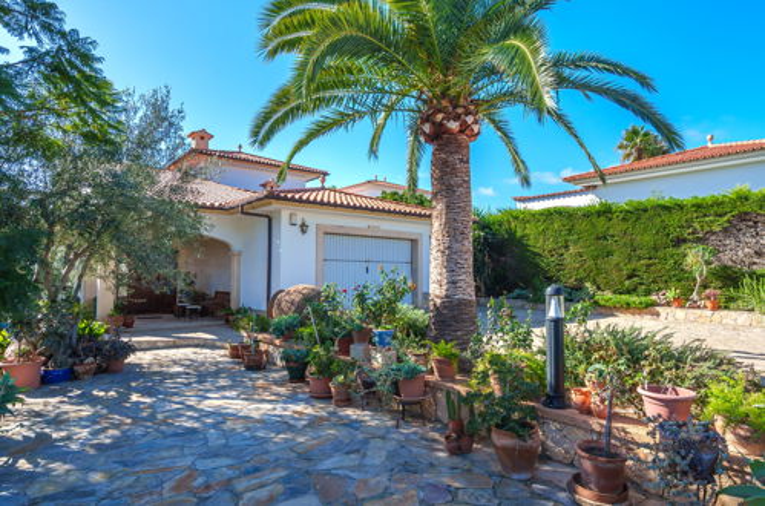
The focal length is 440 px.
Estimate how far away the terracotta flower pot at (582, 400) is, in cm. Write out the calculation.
Edge pixels: (581, 387), (581, 412)
Actual span: about 26.2 cm
Span in pixels = 412 - 387 = 25 px
Depth = focal length * actual span / span in pixels = 440 * 26.2 / 25 = 461.1 cm
